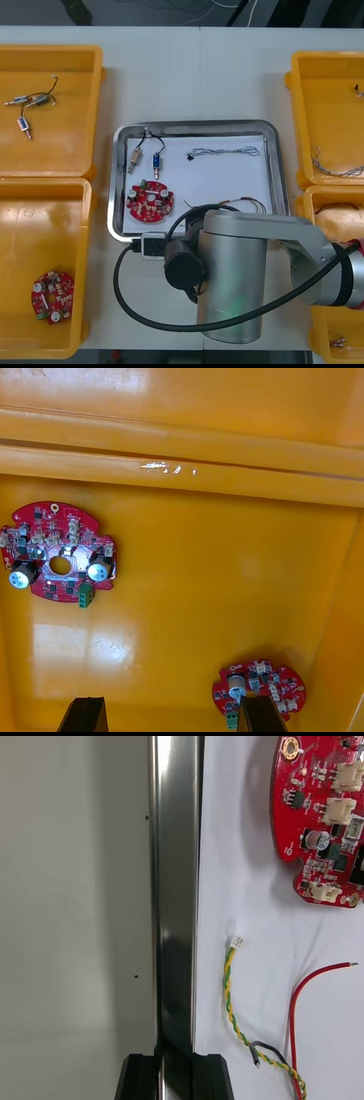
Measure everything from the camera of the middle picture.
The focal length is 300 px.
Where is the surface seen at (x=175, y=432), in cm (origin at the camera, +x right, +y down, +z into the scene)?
(-0.4, -6.3, 16.2)

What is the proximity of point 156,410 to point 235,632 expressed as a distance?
200mm

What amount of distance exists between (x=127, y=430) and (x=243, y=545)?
0.13 m

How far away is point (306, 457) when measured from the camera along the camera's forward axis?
16.9 centimetres

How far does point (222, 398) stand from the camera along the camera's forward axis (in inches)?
8.51

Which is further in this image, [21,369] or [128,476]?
[21,369]

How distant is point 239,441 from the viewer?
0.17 meters

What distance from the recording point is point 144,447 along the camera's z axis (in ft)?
0.54

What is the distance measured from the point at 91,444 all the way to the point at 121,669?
0.21m

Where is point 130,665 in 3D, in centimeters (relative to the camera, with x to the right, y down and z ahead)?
(-5.0, 11.3, 28.5)

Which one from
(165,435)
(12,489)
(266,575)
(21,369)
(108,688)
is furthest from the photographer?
(108,688)

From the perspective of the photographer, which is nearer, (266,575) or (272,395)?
(272,395)

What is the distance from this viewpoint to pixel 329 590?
26.7 centimetres

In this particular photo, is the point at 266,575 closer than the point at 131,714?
Yes

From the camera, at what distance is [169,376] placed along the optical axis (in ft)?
0.69

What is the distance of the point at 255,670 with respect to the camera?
0.914 feet

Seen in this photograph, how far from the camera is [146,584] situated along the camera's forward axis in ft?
0.84

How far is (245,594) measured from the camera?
0.27 meters

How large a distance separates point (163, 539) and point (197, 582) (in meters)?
0.05

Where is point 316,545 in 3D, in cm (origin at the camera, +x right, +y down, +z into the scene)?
(11.3, -0.3, 25.3)

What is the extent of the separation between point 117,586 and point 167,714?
6.18 inches

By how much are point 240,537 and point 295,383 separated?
117 mm

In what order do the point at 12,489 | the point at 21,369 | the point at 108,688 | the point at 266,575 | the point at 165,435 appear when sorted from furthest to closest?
1. the point at 108,688
2. the point at 266,575
3. the point at 12,489
4. the point at 21,369
5. the point at 165,435
